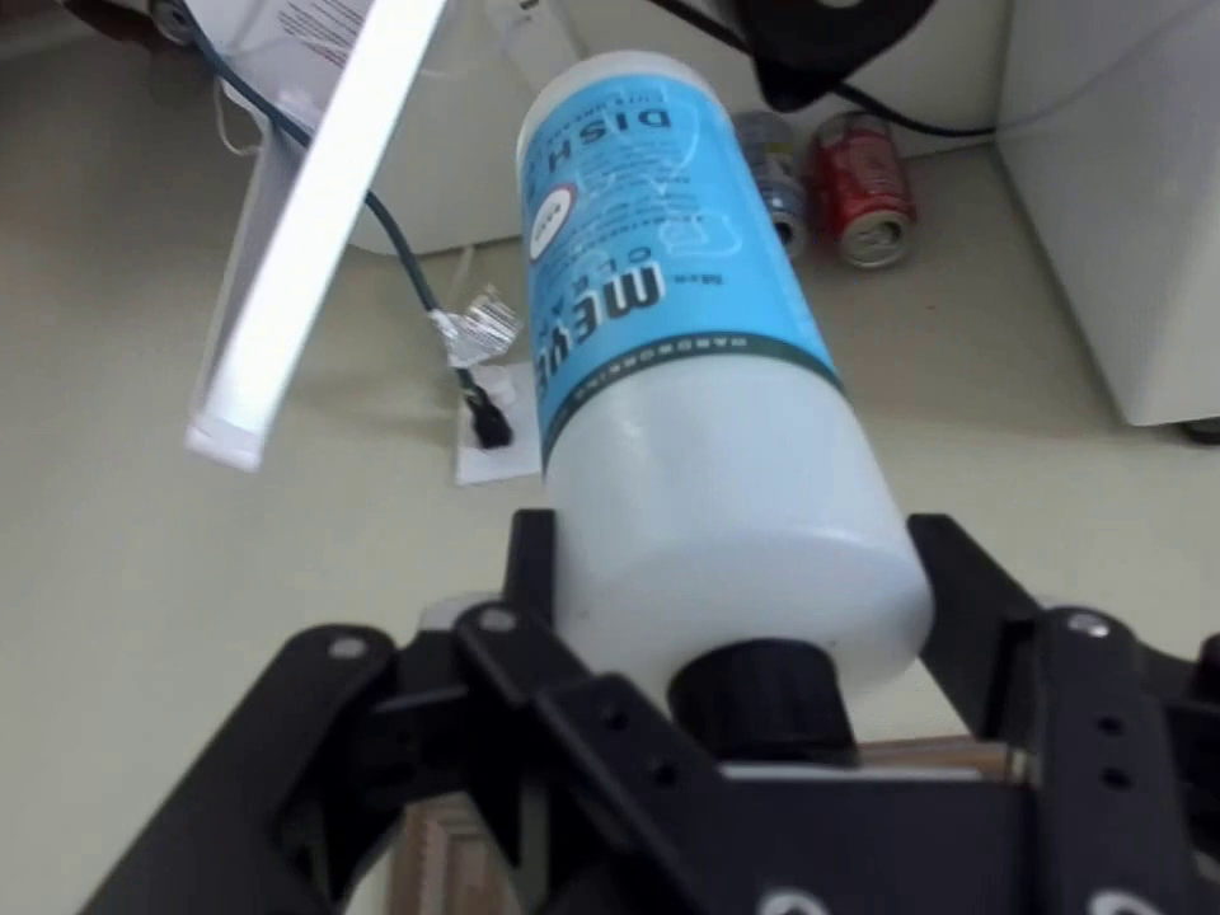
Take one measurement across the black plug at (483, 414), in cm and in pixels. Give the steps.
Real size ~ 4.9 cm
Endpoints: (471, 389), (500, 446)
Size in the image = sqrt((500 - 471)**2 + (446 - 389)**2) = 64 px
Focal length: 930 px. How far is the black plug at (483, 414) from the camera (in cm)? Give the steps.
Distance from the camera = focal length * real size / size in the image = 930 * 4.9 / 64 = 71.2 cm
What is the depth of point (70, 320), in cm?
98.3
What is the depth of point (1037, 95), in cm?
62.7
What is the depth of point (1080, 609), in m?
0.12
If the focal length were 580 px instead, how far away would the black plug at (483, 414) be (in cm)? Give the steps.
Distance from the camera = focal length * real size / size in the image = 580 * 4.9 / 64 = 44.4 cm
